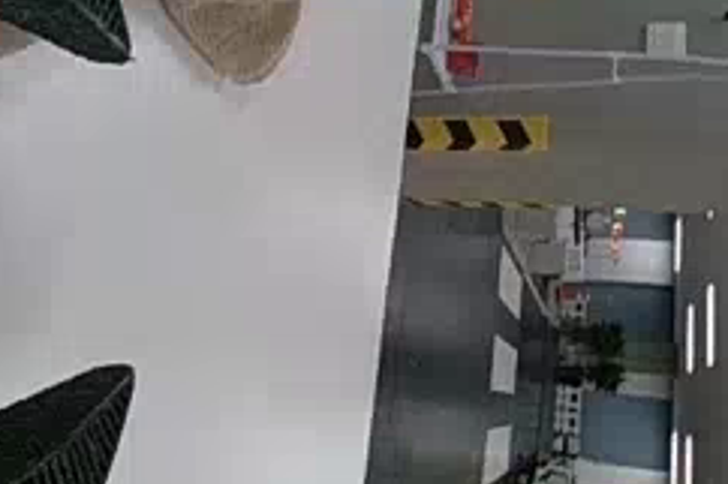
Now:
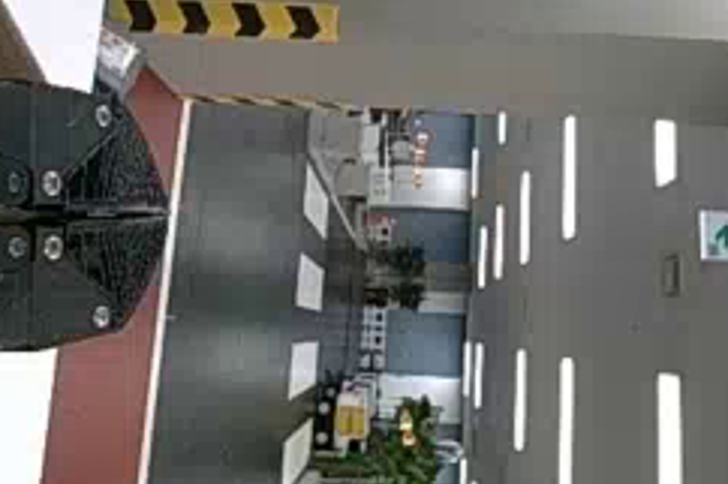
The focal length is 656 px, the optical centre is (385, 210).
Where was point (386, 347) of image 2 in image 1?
[581, 430]
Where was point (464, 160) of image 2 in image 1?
[666, 233]
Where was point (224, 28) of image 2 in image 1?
[436, 143]
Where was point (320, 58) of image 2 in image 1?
[531, 167]
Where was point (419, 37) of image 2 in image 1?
[637, 146]
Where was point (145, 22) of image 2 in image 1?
hidden
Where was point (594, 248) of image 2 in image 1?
out of view
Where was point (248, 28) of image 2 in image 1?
[460, 143]
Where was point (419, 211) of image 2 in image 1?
[615, 286]
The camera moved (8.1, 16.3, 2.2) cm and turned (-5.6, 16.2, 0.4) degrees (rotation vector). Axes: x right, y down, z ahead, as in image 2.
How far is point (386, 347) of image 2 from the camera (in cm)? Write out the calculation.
In image 1: (581, 430)
Lens distortion: small
With the camera's turn undone = (581, 430) rotated by (5.6, -16.2, -0.4) degrees = (389, 352)
Shift in y = 352 - 347 = 5 px, too small to triangulate
Depth by eye ≈ 1402.5 cm
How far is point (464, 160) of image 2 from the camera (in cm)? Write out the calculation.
In image 1: (666, 233)
Lens distortion: small
With the camera's turn undone = (666, 233) rotated by (5.6, -16.2, -0.4) degrees = (465, 168)
Shift in y = 168 - 160 = 8 px, too small to triangulate
Depth by eye ≈ 1375.6 cm
